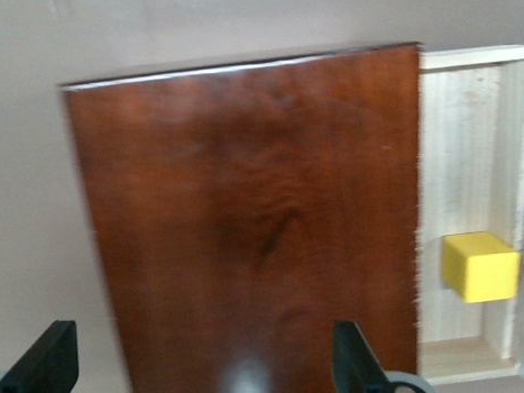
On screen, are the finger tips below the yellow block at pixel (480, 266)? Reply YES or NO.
YES

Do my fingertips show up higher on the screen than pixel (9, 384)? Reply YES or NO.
YES

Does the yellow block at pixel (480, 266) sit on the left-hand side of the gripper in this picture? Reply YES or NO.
NO

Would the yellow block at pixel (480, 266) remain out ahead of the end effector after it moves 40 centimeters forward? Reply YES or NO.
NO

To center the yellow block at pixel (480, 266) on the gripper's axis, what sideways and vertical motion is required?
right by 23.8 centimeters; down by 4.3 centimeters

